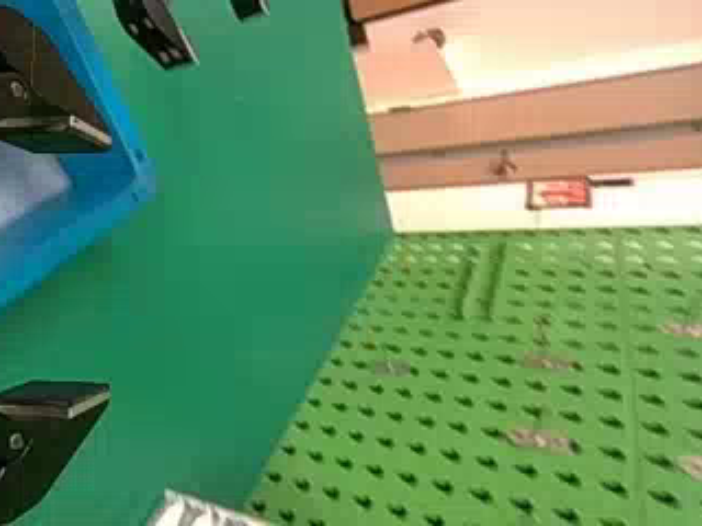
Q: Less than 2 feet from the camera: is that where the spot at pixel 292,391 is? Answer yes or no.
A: no
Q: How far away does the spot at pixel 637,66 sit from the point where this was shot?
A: 7.2 feet
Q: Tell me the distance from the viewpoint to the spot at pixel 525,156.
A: 5.9 feet
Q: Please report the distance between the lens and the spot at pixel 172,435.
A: 1.8 feet
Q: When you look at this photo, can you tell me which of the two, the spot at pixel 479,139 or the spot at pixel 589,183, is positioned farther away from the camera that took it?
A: the spot at pixel 479,139
